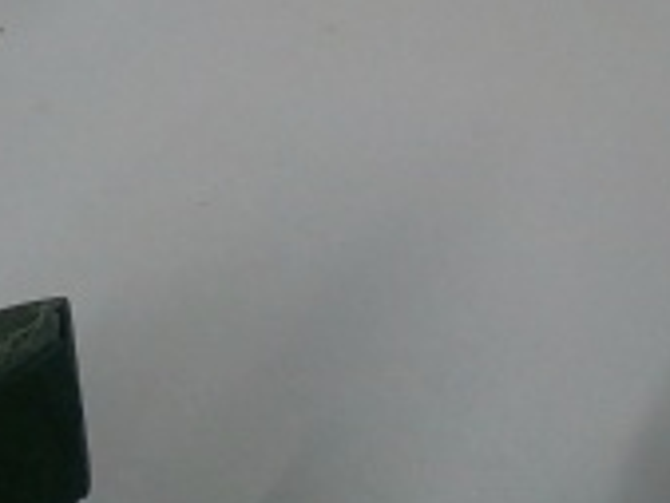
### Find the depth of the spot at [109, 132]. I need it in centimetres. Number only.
17.1

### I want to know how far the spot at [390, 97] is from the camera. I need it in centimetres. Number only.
17.6

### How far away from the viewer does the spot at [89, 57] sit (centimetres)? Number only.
18.3

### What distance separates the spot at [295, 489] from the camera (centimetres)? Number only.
13.1

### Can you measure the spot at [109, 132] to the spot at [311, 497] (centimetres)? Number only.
8.3

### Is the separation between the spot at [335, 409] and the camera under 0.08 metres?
no

